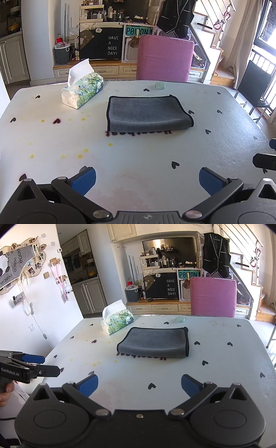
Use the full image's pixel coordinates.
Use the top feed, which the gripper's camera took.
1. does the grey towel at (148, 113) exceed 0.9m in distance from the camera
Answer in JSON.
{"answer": false}
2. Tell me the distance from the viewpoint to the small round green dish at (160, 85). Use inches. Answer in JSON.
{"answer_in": 29}
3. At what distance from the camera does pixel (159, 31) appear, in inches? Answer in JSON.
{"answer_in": 75}
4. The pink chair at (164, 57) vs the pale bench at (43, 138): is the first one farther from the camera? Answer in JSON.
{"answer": true}
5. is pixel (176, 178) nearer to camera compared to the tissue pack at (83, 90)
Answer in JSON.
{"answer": true}
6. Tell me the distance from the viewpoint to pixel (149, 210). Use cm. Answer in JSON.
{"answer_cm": 31}
